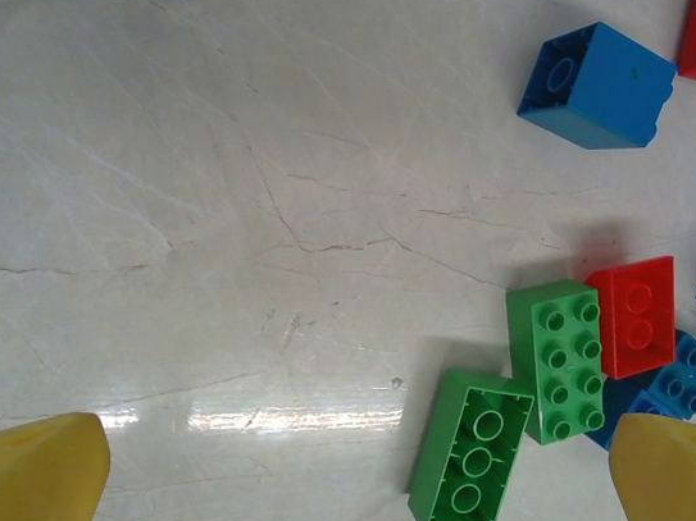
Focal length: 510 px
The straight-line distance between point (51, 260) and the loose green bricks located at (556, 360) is 193 mm.
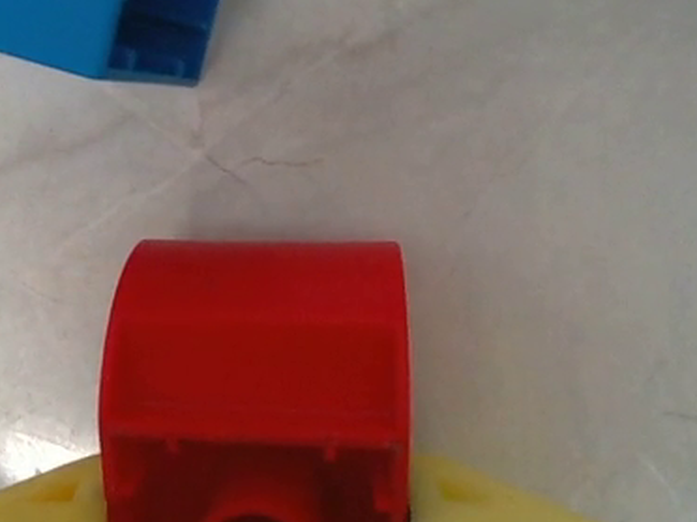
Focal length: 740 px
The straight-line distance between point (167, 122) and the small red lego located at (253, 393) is 38 mm.
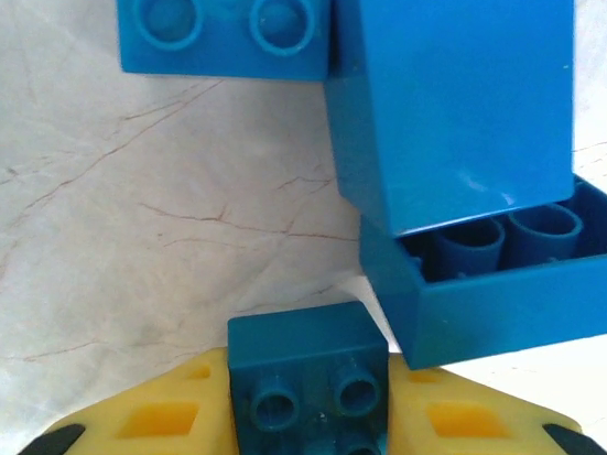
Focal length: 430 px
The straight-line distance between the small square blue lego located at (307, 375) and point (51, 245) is 58 mm.
